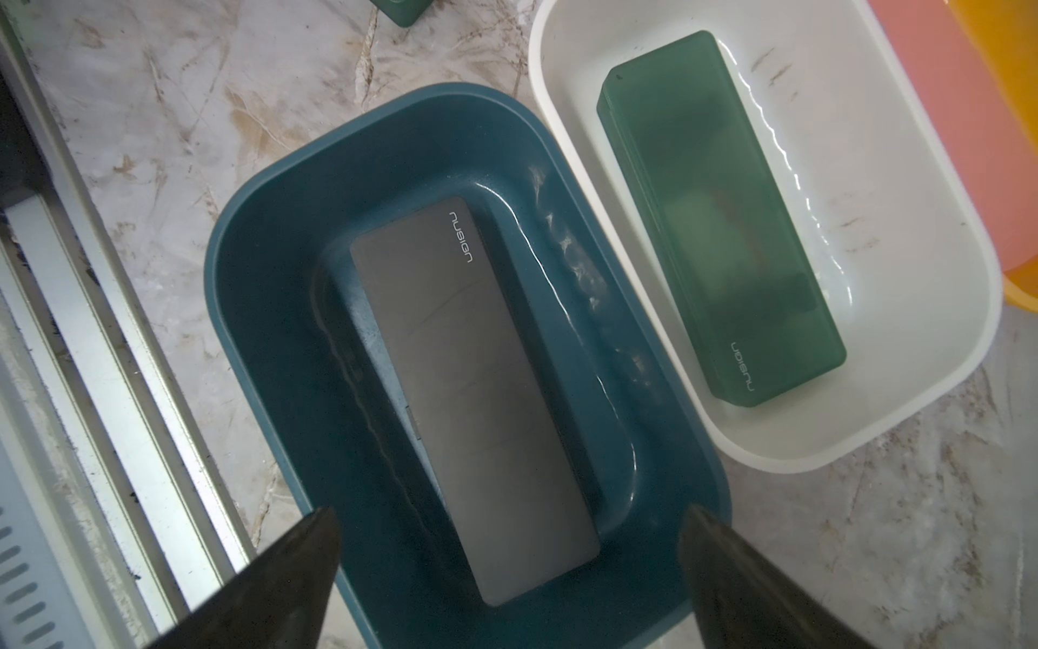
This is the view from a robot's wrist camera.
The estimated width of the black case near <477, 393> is 7.0 centimeters.
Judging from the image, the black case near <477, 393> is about 19.6 centimeters long.
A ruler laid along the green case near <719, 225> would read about 19.4 centimeters.
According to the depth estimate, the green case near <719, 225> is 21.1 centimeters from the camera.
